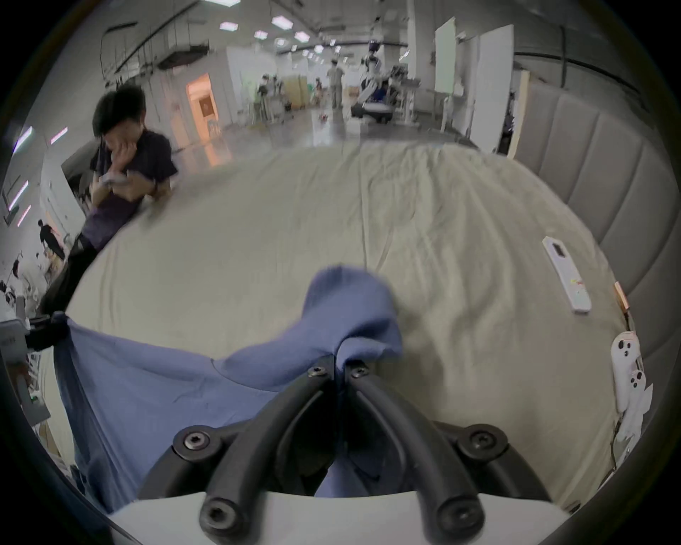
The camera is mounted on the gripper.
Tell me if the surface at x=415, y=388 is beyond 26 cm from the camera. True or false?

false

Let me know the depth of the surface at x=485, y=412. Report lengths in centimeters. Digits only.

14.1

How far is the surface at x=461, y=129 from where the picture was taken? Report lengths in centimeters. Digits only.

226.2

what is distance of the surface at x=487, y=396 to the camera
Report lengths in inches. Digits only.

5.9

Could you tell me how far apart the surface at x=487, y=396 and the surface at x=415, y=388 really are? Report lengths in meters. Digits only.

0.091

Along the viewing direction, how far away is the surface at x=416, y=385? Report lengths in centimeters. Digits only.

16.1

